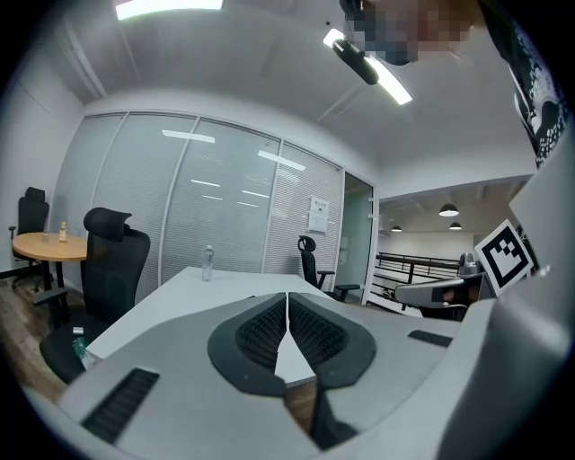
What's the camera's distance to the table at column 180, row 292 (cm)?

Approx. 54 cm

How far back from the lens is pixel column 312, row 179 (cm)?

Approx. 177 cm

Let me know the depth of pixel column 343, row 122. [cm]

Approx. 211 cm

Can you tell how far pixel column 222, row 238 is from the camera (cm)?

Approx. 131 cm

